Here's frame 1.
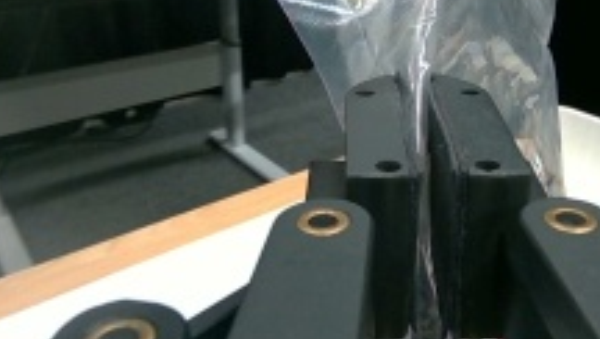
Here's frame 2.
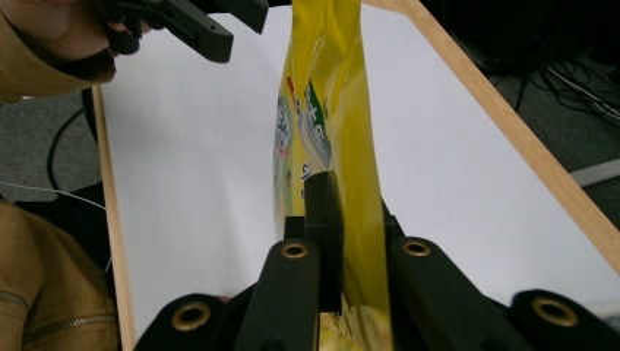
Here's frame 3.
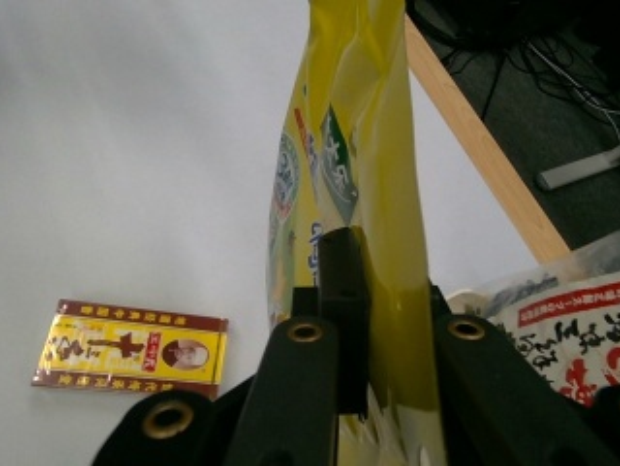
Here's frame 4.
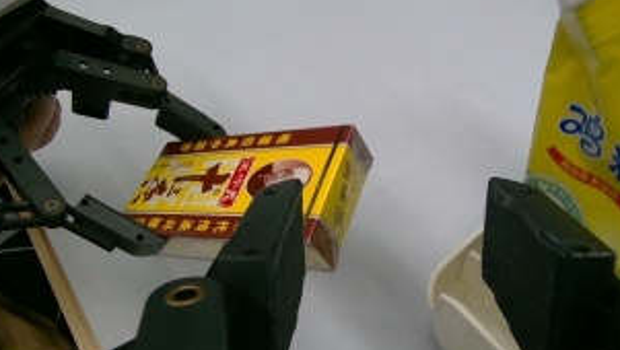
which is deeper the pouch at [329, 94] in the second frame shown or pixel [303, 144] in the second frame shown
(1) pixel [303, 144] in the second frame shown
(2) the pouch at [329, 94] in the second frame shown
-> 1
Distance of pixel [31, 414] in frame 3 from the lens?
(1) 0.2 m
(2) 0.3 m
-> 2
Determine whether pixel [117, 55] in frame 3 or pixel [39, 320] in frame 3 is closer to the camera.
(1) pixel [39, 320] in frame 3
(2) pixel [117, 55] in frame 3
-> 1
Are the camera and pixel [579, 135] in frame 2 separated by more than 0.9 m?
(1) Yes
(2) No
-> 1
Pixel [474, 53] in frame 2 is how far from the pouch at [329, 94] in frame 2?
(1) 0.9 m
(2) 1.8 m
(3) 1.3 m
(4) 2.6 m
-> 2
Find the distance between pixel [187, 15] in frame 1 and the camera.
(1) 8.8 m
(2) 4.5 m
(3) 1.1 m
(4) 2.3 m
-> 4
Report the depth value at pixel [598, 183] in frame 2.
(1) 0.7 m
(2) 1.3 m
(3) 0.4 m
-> 2
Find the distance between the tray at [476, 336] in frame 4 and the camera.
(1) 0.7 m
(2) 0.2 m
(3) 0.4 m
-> 2
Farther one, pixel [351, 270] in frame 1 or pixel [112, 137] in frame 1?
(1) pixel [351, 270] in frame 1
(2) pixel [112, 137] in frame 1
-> 2
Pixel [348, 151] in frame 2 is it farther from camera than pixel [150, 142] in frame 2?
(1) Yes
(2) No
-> 2
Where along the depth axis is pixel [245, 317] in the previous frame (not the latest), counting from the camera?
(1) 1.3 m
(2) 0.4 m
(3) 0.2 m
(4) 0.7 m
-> 2
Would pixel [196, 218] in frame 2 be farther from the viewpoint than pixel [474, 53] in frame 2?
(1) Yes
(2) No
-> 2
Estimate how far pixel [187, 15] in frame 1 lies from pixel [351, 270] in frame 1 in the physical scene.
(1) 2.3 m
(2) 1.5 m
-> 1
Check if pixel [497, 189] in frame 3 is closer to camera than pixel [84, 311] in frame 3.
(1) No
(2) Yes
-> 1
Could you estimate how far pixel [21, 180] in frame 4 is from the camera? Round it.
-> 0.2 m
